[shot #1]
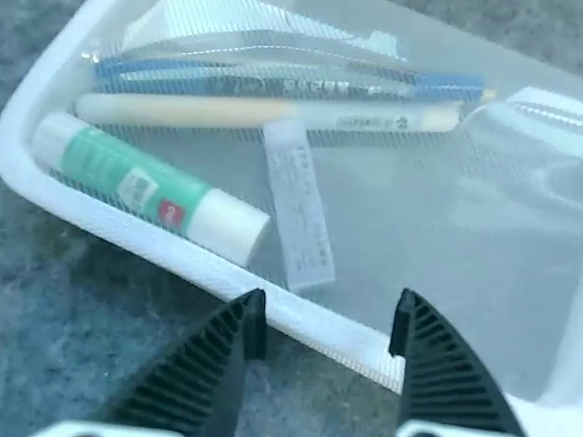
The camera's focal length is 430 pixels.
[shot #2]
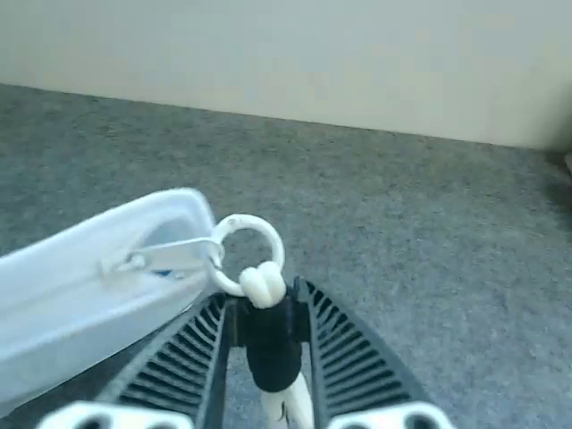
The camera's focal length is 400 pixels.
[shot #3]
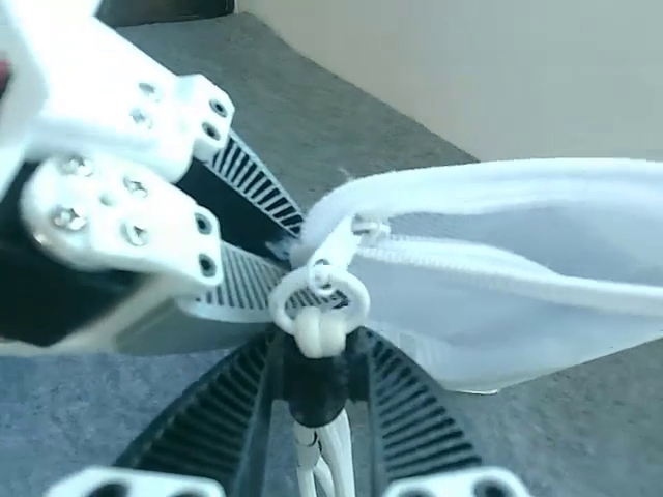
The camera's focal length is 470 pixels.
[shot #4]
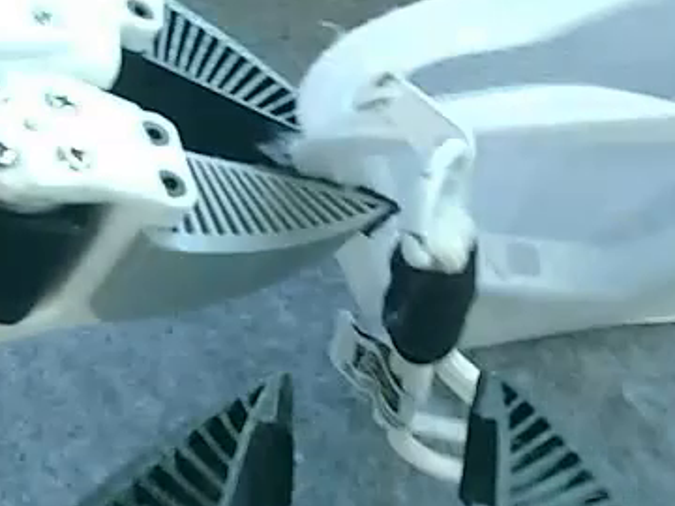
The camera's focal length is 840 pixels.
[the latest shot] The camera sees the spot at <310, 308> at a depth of 0.343 m.
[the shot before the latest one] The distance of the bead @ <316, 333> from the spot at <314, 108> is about 0.449 m.
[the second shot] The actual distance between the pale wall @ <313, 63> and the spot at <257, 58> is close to 0.059 m.
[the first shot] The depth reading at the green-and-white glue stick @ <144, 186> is 0.141 m.
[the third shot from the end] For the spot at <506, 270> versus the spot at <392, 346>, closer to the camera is the spot at <392, 346>.
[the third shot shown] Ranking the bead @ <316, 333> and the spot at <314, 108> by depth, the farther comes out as the spot at <314, 108>.
